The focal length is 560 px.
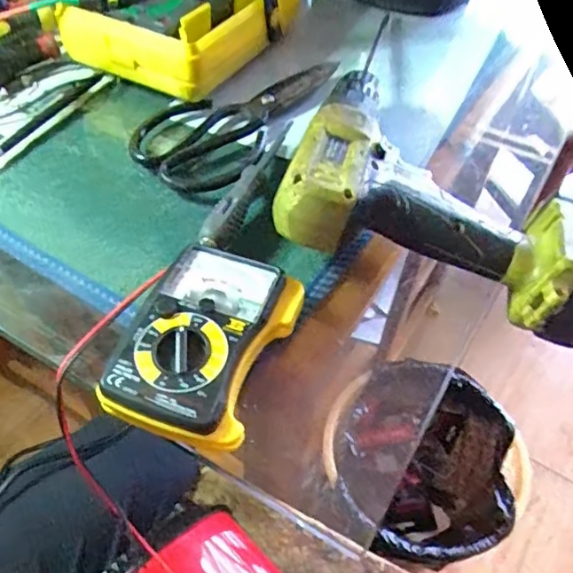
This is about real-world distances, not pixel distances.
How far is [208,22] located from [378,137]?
0.185m

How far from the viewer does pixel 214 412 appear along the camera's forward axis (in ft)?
0.891

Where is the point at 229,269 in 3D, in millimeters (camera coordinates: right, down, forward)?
(-34, -10, 332)

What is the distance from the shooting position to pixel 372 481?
2.808 ft

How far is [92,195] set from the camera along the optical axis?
40.4 centimetres

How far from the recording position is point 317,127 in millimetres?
363

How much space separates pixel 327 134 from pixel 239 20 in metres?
0.165

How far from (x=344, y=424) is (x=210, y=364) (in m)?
0.552

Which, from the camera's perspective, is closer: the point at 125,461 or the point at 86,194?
the point at 86,194

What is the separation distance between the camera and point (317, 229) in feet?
1.118

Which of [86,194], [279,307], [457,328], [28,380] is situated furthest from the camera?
[457,328]

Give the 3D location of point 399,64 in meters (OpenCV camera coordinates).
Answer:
(0.101, -0.200, 0.520)

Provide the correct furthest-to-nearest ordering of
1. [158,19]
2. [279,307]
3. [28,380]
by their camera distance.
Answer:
1. [28,380]
2. [158,19]
3. [279,307]

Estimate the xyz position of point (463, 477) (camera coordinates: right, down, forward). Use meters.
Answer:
(0.270, 0.294, 0.876)

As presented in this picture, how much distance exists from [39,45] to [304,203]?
31.1cm

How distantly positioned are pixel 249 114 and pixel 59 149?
15.2 centimetres

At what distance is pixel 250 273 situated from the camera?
330 millimetres

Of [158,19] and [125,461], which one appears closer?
[158,19]

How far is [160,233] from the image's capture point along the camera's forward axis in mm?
385

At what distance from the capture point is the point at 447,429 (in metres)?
0.871

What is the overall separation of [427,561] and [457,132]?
50.6cm

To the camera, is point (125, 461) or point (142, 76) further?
point (125, 461)

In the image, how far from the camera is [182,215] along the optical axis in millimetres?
393
